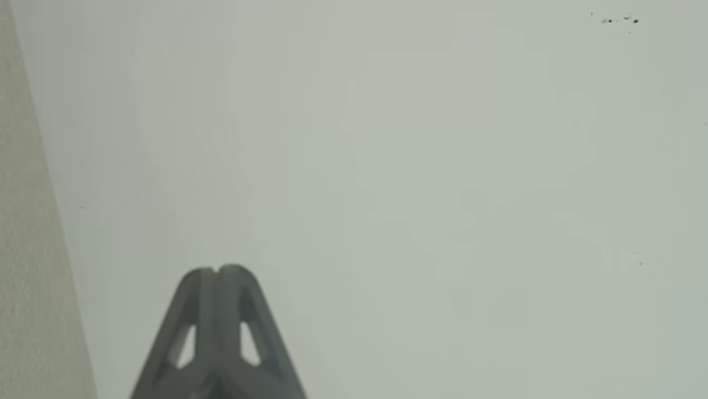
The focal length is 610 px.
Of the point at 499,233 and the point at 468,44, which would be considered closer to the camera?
the point at 468,44

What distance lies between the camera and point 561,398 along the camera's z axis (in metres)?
0.78

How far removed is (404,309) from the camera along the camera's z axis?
0.70m

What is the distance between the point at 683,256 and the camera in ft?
2.29

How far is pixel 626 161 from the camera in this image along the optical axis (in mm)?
641

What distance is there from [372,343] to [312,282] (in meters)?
0.11

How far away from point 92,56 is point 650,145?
0.53 metres

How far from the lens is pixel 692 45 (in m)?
0.60

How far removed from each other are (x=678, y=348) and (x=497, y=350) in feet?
0.67

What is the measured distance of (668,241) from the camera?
688 millimetres

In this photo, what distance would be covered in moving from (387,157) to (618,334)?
354mm

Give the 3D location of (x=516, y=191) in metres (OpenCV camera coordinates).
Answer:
(0.157, -0.007, 0.642)

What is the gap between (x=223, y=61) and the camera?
54.8 cm

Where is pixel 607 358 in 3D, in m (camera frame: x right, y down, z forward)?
(0.291, 0.186, 0.752)

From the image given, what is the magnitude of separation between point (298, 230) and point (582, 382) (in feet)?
1.31

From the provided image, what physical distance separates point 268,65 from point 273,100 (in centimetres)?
3.3

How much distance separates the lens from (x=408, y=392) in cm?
75.2

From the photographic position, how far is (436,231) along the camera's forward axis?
0.65 meters

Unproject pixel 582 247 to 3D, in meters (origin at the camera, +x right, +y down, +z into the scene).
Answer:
(0.234, 0.052, 0.682)
